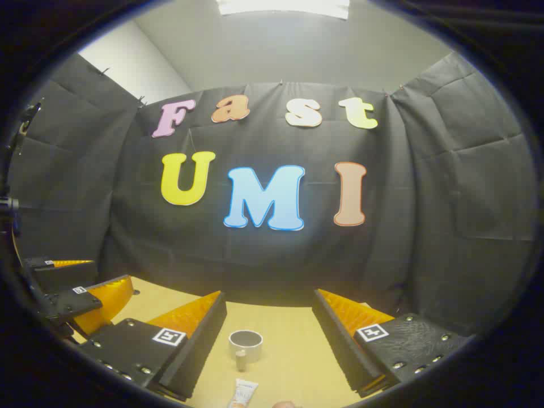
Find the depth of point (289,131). Approximately 847 mm.
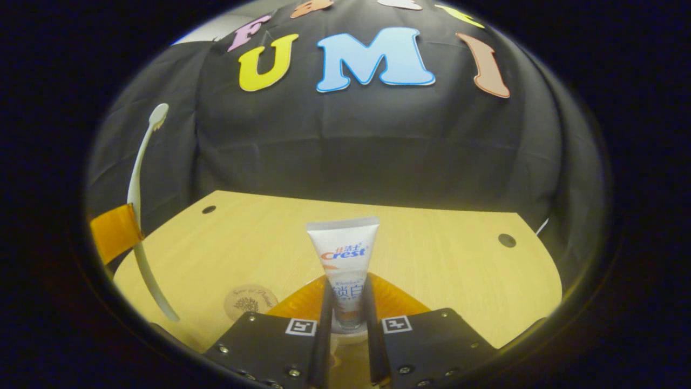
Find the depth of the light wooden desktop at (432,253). Approximately 273 mm.
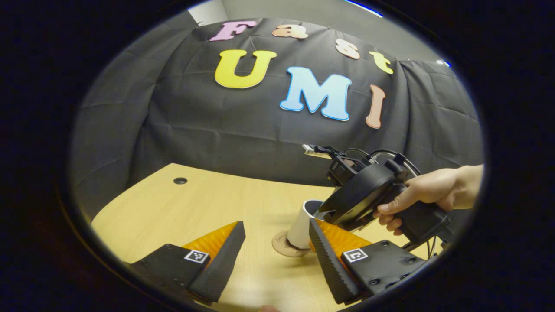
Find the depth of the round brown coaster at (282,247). Approximately 284 mm.
